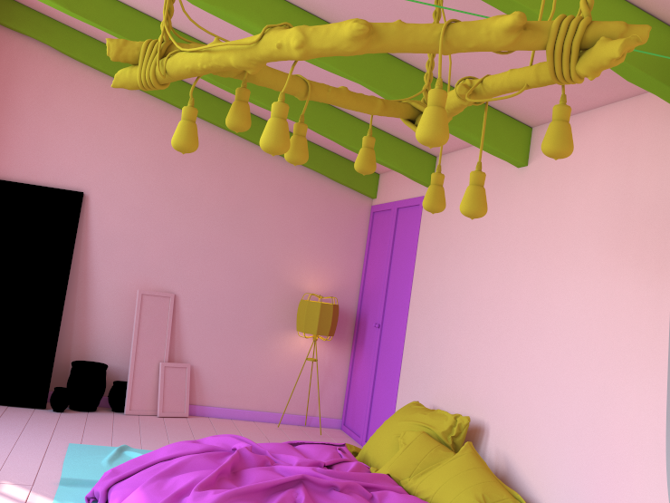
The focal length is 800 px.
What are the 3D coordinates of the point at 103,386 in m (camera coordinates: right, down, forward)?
(-2.35, 1.37, 8.22)

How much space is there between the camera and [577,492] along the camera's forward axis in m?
4.59

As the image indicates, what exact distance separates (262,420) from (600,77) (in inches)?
226

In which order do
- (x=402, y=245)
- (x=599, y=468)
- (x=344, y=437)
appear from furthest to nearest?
1. (x=344, y=437)
2. (x=402, y=245)
3. (x=599, y=468)

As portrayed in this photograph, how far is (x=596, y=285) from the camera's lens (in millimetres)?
4688

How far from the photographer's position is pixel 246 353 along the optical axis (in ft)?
29.2

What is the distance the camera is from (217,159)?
8840 millimetres

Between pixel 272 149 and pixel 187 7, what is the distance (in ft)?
13.3

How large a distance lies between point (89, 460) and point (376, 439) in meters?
2.24

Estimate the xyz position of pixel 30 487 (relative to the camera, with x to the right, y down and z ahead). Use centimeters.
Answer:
(-204, 157, 544)

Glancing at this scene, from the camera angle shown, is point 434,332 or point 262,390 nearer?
point 434,332

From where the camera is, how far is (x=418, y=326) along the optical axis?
7320mm

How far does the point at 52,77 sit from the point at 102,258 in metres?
1.97

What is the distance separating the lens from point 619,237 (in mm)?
4527

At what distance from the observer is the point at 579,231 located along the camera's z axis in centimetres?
494

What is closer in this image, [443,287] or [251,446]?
[251,446]

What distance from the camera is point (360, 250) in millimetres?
9253

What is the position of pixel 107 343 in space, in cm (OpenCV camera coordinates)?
(-241, 98, 854)

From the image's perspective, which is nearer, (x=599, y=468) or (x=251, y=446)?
(x=599, y=468)

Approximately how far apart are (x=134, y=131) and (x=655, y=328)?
611cm

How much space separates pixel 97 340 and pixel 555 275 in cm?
523

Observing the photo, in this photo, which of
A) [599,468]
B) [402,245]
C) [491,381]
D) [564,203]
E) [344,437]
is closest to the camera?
[599,468]

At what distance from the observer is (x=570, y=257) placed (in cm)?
500
